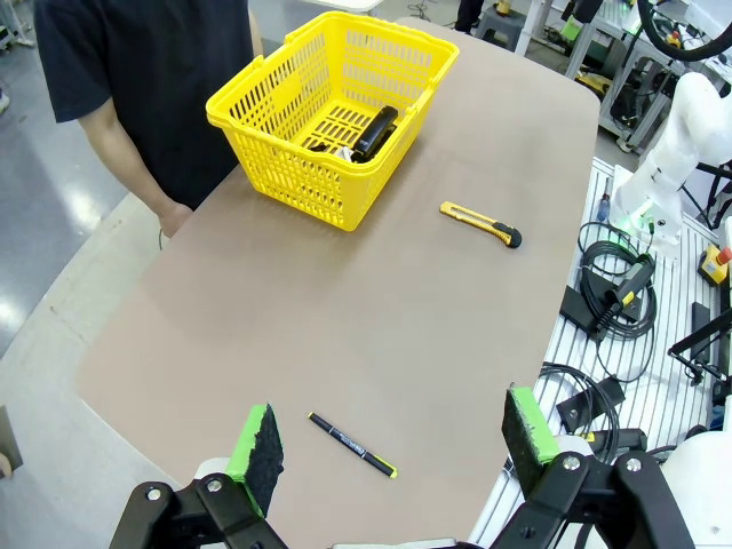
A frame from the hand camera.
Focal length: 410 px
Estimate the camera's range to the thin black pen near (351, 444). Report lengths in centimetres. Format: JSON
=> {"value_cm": 48.7}
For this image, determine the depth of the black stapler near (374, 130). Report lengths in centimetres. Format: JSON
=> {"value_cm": 68.2}
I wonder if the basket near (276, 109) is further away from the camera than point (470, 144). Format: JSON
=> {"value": false}
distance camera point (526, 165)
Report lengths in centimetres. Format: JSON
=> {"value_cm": 74.3}
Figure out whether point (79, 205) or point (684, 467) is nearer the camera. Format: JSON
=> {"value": "point (684, 467)"}
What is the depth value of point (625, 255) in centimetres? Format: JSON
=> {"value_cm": 82.8}
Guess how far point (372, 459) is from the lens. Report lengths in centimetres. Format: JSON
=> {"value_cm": 48.1}
